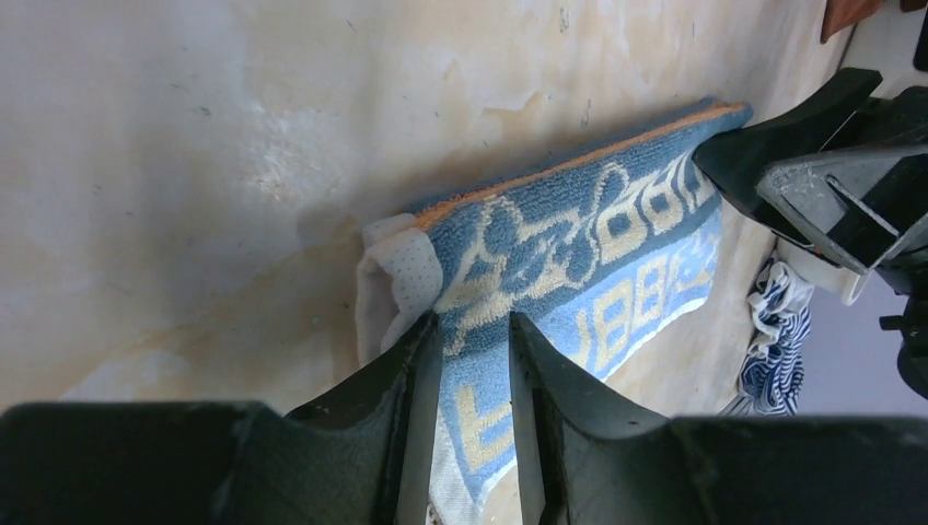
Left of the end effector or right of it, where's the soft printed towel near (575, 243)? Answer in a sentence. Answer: I'm going with right.
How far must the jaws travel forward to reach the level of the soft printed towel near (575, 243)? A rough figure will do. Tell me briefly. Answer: Approximately 0.04 m.
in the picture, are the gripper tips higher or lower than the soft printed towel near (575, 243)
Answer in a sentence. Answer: The gripper tips are lower in the picture.
